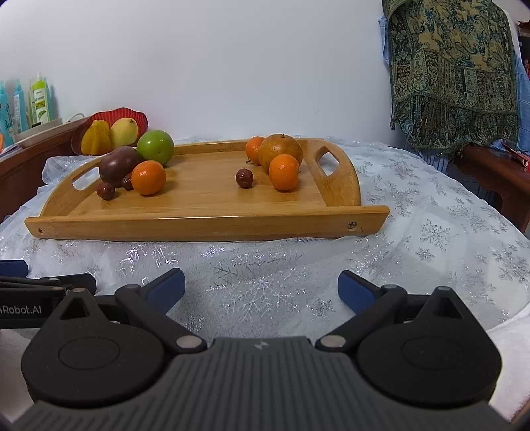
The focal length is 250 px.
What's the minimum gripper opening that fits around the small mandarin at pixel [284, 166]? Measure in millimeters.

30mm

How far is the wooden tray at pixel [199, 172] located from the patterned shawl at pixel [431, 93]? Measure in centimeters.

58.8cm

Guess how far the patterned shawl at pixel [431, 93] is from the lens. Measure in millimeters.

465mm

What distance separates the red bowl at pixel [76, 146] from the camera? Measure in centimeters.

47.4cm

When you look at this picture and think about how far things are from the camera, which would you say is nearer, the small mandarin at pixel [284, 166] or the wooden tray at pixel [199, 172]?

The small mandarin

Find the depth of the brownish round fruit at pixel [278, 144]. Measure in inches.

10.7in

